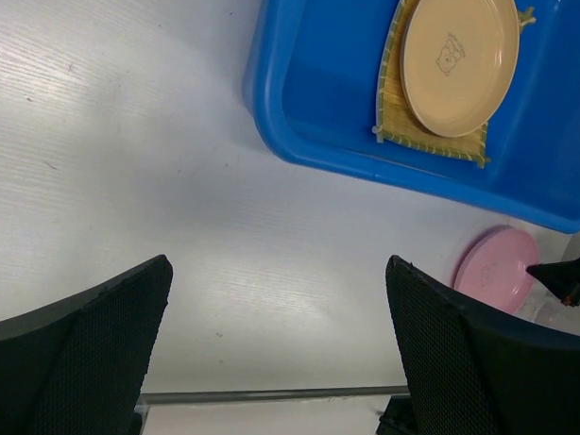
camera range to the spot at x=349, y=229:
0.51m
the spot at x=324, y=204 z distance from camera:
0.48m
depth separation the mat at x=390, y=83 to the spot at x=564, y=5:
0.09m
measured depth of the spot at x=61, y=234:
0.35m
the spot at x=550, y=226 vs the spot at x=80, y=238 nearer:
the spot at x=80, y=238
the spot at x=433, y=259 depth (from camera):
0.60m
